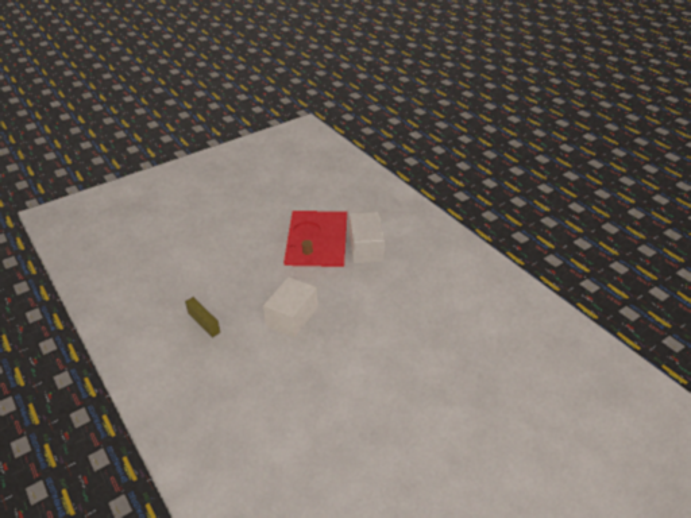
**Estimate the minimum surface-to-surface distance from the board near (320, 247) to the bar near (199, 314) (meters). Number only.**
0.144

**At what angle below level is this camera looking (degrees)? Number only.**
42

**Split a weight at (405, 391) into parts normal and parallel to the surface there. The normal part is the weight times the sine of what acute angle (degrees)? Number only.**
90

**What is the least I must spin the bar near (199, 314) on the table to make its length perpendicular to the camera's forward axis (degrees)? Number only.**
48

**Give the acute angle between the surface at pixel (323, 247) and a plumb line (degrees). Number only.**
90

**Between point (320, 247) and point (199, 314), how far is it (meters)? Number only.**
0.218

